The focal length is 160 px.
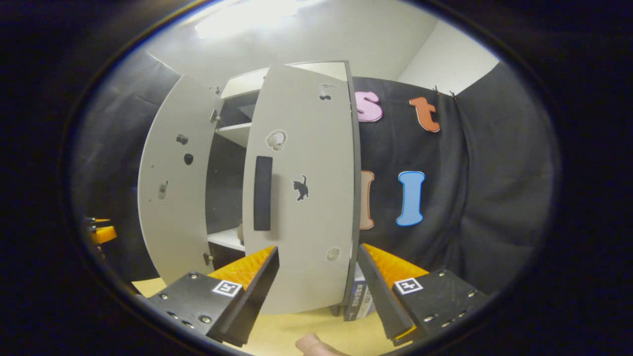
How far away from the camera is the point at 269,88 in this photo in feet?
1.038

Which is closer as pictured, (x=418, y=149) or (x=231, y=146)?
(x=231, y=146)

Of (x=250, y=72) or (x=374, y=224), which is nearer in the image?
(x=250, y=72)

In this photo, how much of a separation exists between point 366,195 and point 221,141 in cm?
70.6

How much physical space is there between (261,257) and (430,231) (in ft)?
2.991

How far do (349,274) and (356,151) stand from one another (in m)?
0.367

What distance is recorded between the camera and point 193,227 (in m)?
0.373

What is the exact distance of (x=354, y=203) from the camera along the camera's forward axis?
0.368 m

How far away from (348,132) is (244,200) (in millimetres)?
310

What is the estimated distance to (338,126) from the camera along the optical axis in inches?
15.17

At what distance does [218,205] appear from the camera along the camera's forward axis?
54.3 cm

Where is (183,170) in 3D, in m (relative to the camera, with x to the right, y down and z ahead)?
(-0.400, -0.039, 0.348)

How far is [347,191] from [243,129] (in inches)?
17.44

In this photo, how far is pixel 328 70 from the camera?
43.2 centimetres

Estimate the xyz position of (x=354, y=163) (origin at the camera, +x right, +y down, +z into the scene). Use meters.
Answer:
(0.091, -0.050, 0.375)

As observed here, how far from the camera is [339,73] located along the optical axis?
0.423 metres

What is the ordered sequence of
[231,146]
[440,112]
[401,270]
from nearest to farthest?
1. [401,270]
2. [231,146]
3. [440,112]

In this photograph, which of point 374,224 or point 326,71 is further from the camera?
point 374,224

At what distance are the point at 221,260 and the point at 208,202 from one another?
272mm

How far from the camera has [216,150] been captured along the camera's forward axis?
52.3cm

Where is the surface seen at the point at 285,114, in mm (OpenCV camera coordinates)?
(-75, -179, 335)

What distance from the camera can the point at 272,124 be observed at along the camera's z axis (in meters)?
0.321

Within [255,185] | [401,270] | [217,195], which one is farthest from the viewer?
[217,195]
